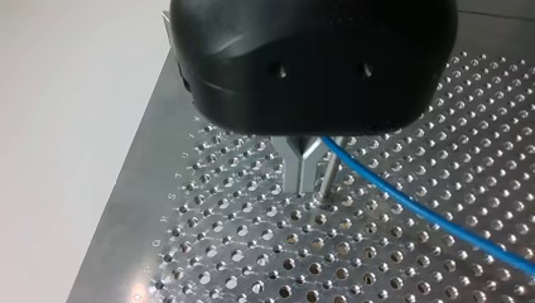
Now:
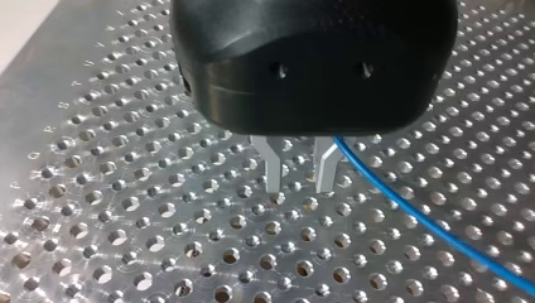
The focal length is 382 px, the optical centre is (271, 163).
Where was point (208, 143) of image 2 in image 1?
[267, 176]
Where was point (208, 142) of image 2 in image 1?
[267, 175]
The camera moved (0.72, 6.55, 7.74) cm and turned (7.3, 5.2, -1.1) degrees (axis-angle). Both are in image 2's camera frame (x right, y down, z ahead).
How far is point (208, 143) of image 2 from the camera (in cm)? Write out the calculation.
In image 1: (267, 176)
Lens distortion: small
Without the rotation = (267, 176) rotated by (-7.3, -5.2, 1.1) degrees = (231, 225)
Shift in y = 225 - 143 = 82 px
Pixels from centre = 225 - 163 = 62 px
Depth = (focal length * move down - pixels from centre * move ahead) / shift = (382 * 6.55 - 62 * 7.74) / 82 = (2502.1 - 479.88) / 82 = 2022.22 / 82 = 24.7 cm
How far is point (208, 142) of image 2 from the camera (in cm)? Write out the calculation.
In image 1: (267, 175)
Lens distortion: small
Without the rotation = (267, 175) rotated by (-7.3, -5.2, 1.1) degrees = (231, 224)
Shift in y = 224 - 142 = 82 px
Pixels from centre = 224 - 163 = 61 px
Depth = (focal length * move down - pixels from centre * move ahead) / shift = (382 * 6.55 - 61 * 7.74) / 82 = (2502.1 - 472.14) / 82 = 2029.96 / 82 = 24.8 cm
